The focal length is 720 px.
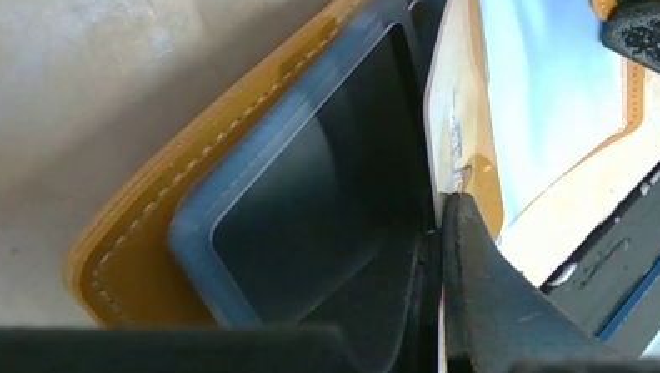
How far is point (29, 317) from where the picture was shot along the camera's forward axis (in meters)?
0.119

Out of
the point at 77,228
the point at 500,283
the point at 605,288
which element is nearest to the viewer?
the point at 500,283

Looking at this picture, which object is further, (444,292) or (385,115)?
(385,115)

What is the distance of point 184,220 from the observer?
11.0 centimetres

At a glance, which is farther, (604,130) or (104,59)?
(604,130)

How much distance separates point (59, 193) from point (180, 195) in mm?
17

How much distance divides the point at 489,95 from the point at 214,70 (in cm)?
7.0

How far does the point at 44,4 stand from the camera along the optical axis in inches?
3.92

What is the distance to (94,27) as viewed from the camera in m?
0.105

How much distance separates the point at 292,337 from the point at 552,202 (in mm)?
210

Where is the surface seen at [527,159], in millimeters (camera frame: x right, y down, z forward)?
(52, -7, 186)

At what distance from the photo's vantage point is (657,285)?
1.084 feet

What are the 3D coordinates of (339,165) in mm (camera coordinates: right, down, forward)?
(2, -4, 128)

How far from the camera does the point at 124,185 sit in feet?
0.386

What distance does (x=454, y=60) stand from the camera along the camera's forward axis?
140mm

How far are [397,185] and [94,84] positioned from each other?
0.058m

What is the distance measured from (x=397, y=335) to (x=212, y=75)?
61 millimetres

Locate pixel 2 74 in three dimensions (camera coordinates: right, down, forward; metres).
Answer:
(-0.042, -0.015, 0.100)

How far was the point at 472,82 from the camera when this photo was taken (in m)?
0.152

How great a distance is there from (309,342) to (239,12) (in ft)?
0.305

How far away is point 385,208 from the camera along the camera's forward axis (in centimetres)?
13.9

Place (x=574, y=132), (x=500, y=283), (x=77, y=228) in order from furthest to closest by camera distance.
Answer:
(x=574, y=132), (x=77, y=228), (x=500, y=283)
